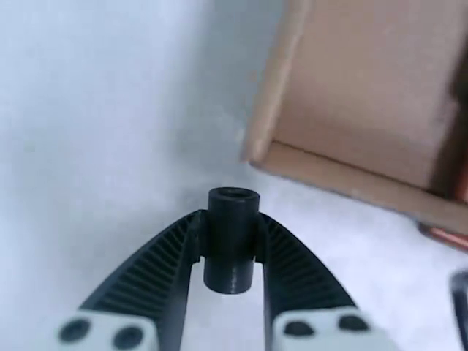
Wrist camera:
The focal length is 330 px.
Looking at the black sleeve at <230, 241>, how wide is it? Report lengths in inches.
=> Close to 0.7 in.
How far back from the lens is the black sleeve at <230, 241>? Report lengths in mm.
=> Somewhere near 120 mm.
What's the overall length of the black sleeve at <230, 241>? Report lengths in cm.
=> Around 4.1 cm long.
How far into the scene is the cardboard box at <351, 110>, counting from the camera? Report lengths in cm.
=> Its depth is about 12.4 cm.
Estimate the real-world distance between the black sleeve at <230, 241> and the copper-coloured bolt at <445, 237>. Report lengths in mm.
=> About 80 mm.
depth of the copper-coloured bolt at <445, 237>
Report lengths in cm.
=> That's 12.4 cm.
